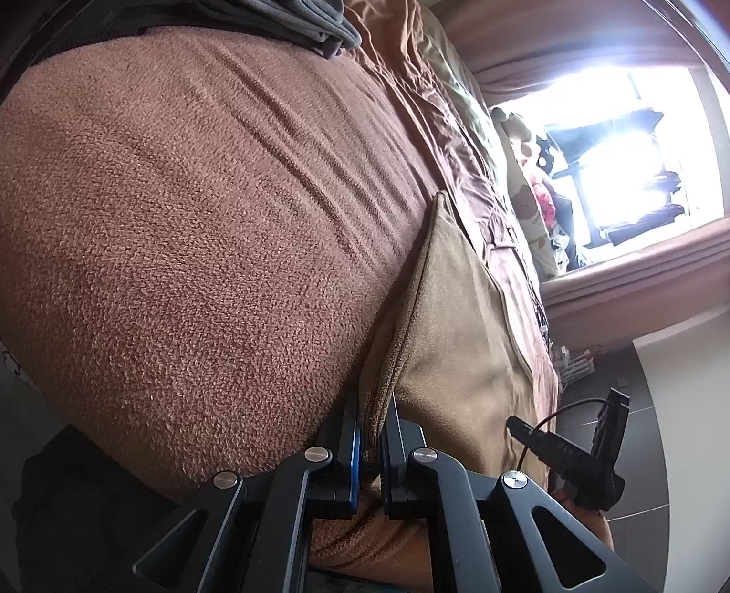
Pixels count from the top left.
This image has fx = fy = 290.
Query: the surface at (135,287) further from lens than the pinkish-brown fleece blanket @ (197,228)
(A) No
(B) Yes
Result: A
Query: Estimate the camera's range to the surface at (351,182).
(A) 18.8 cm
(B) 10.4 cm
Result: A
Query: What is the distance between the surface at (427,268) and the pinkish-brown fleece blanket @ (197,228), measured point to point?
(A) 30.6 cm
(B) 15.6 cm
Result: B
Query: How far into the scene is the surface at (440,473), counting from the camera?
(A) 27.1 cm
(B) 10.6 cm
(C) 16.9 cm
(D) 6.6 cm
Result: D
